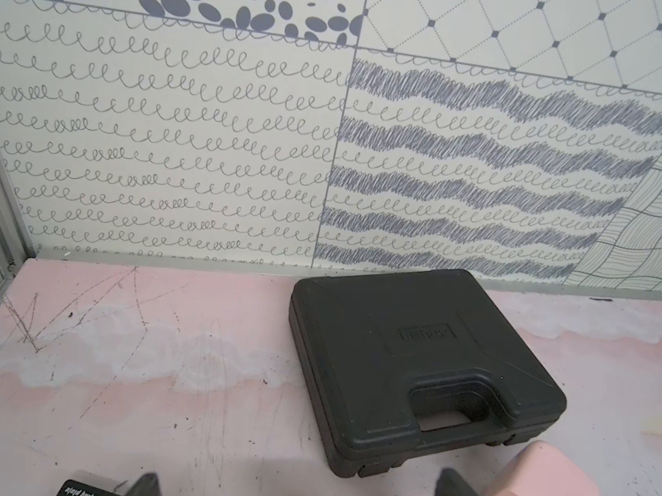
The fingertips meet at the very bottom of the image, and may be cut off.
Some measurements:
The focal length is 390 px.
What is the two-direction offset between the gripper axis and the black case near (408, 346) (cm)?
Right: 11 cm, then down: 15 cm.

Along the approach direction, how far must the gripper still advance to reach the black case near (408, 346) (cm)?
25 cm.

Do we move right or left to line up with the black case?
Right.

